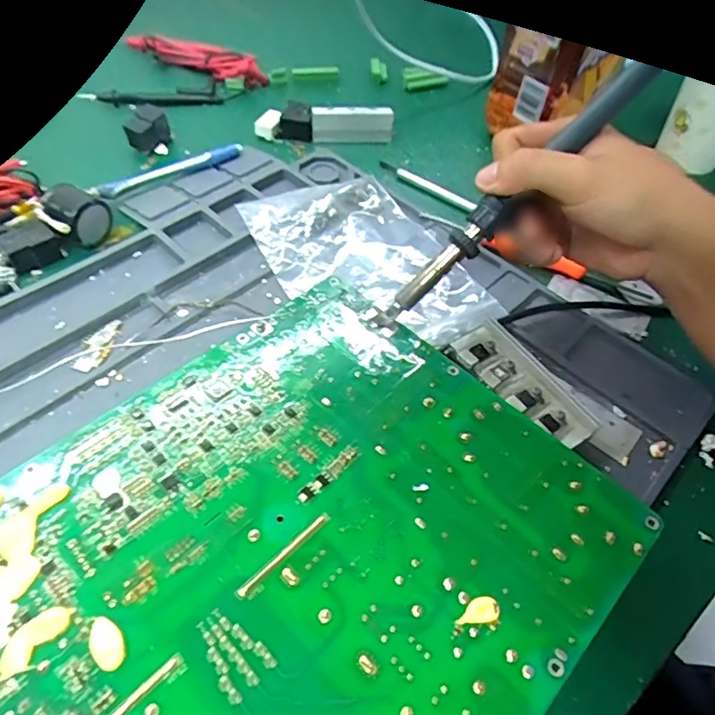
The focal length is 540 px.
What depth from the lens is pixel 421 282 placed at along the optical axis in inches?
11.79

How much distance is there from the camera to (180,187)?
0.419 m

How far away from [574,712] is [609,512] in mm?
85

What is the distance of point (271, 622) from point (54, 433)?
165 millimetres

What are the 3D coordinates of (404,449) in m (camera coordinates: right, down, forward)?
(0.023, 0.044, 0.257)

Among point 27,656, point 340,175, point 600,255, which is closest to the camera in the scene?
point 27,656

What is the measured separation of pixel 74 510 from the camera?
0.744 feet

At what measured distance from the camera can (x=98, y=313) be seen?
0.340m

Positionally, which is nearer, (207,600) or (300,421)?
(207,600)

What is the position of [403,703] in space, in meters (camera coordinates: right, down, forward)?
(0.016, 0.124, 0.193)

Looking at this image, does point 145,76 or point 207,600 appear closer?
point 207,600

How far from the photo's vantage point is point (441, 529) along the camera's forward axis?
0.768 ft

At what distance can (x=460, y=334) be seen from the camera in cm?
34.7

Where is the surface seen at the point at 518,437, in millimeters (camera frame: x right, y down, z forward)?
(80, 39, 267)

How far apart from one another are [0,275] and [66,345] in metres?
0.083

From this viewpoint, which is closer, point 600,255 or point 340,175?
point 600,255

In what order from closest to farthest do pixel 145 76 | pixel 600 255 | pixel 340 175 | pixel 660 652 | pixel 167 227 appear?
pixel 660 652 < pixel 600 255 < pixel 167 227 < pixel 340 175 < pixel 145 76

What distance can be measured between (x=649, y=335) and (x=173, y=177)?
0.370 meters

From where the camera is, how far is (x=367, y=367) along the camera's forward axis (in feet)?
0.948

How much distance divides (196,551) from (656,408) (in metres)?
0.266

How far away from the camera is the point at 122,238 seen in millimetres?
386

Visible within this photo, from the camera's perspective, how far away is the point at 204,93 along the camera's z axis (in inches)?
20.21

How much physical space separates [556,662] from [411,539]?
0.070 m
